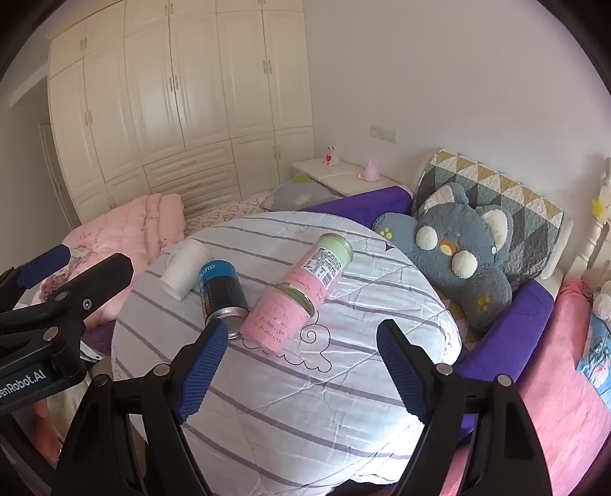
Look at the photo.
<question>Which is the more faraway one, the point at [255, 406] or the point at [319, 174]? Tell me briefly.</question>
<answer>The point at [319, 174] is deeper.</answer>
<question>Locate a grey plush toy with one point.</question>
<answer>[454, 251]</answer>
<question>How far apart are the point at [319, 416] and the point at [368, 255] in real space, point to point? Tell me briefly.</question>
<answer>Straight line: 29.1 centimeters.</answer>
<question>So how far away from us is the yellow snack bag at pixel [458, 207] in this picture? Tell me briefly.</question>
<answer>No yellow snack bag in view, so I can't say.</answer>
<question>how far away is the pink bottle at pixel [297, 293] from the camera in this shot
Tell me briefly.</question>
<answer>Estimated at 28.4 centimeters.</answer>
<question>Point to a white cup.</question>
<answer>[183, 272]</answer>
